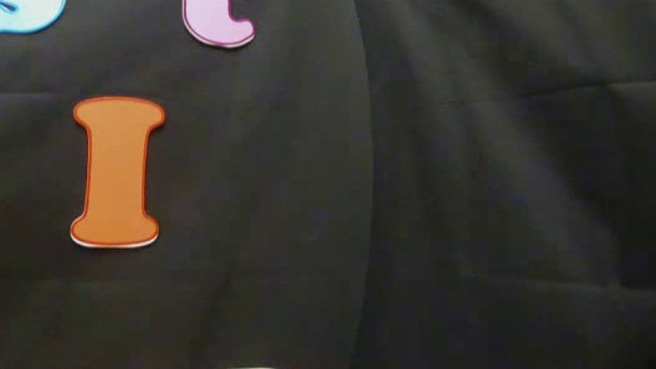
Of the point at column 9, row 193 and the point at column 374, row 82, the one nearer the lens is the point at column 9, row 193.
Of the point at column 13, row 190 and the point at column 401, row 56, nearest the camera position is the point at column 13, row 190.
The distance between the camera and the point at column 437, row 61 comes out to 0.87 m.
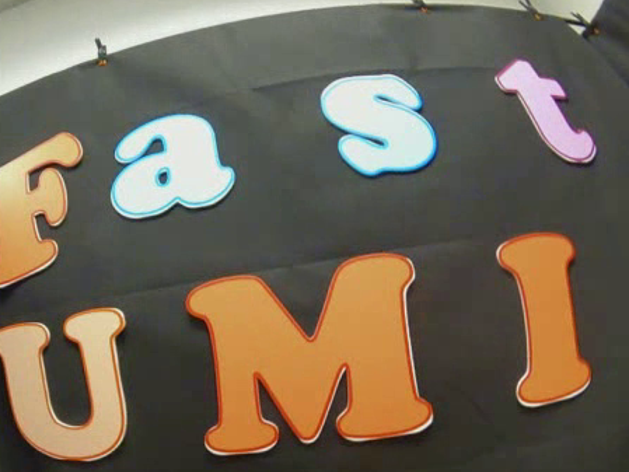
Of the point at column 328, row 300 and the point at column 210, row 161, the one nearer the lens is the point at column 328, row 300.
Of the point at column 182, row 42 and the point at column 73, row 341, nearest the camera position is the point at column 73, row 341.
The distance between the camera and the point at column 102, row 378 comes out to 0.67 m.
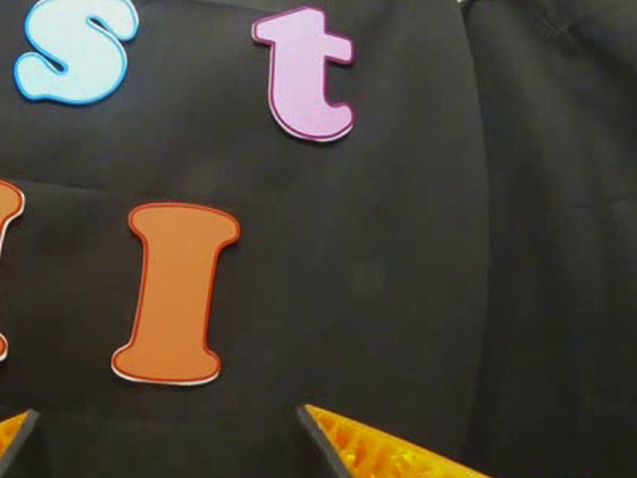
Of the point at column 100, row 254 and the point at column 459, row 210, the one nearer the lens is the point at column 100, row 254.
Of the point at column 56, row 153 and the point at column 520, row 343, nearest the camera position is the point at column 56, row 153.
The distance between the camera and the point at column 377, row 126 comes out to 0.89 m.
